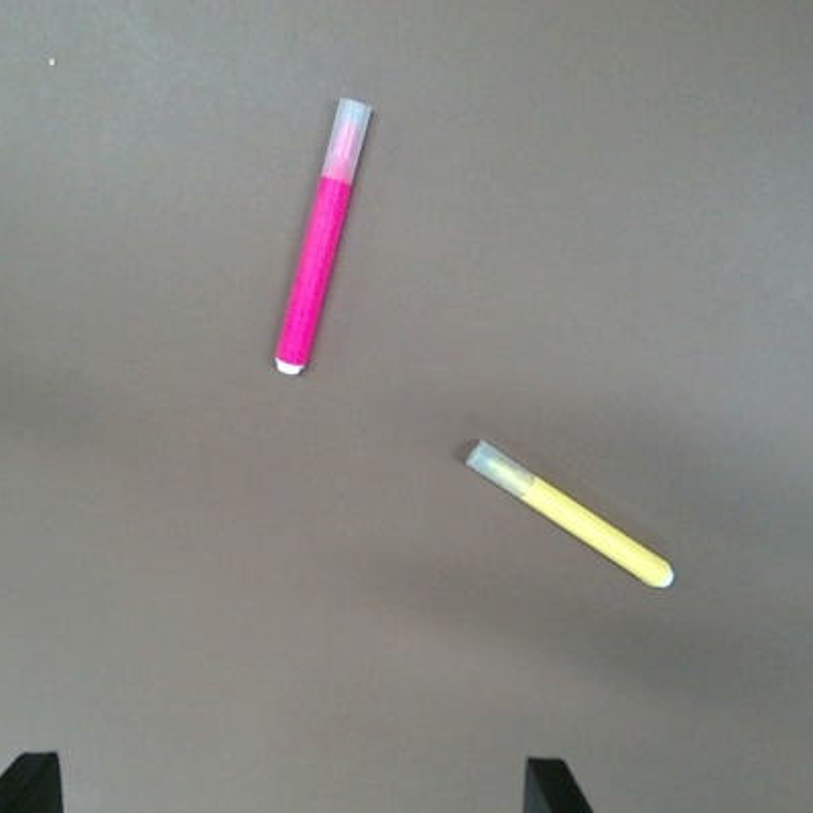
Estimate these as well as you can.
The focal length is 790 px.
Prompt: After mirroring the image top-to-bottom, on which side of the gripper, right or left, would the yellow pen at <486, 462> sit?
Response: Right.

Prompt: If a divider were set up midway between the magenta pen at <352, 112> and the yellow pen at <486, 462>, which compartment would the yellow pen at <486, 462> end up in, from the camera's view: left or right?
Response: Right.

